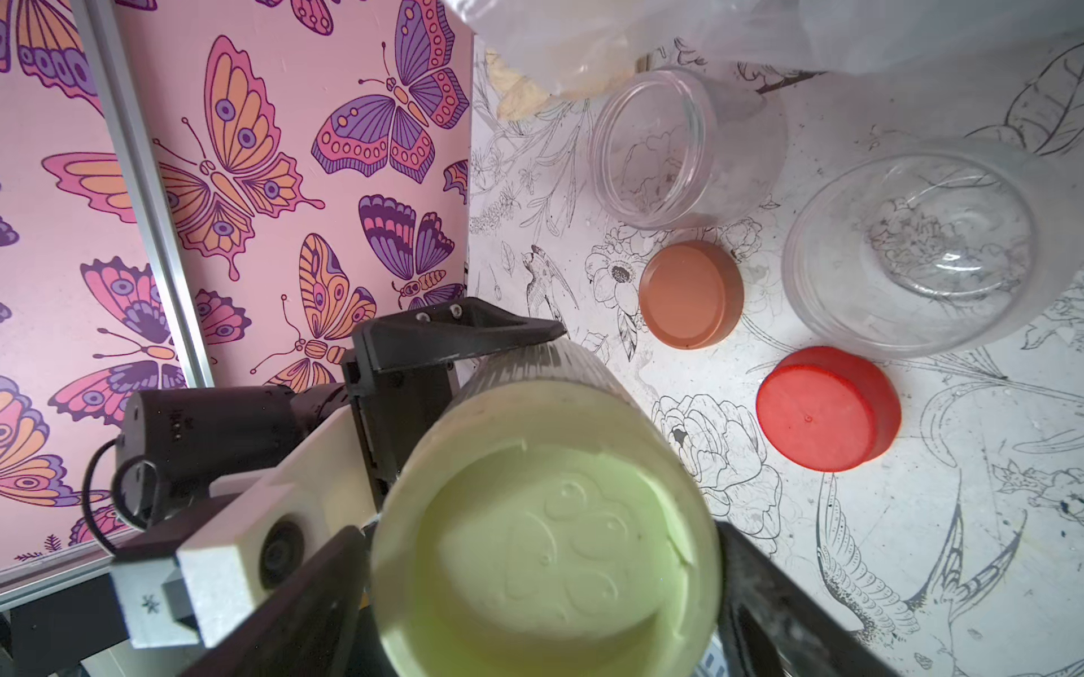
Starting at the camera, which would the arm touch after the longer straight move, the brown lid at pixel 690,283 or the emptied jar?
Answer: the brown lid
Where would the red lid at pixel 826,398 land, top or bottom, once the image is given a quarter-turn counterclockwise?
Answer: top
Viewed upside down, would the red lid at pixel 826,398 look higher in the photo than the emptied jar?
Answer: yes
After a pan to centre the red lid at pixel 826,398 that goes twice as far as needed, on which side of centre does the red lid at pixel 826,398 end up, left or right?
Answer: left
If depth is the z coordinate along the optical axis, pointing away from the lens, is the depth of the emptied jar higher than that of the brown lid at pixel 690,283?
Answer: no
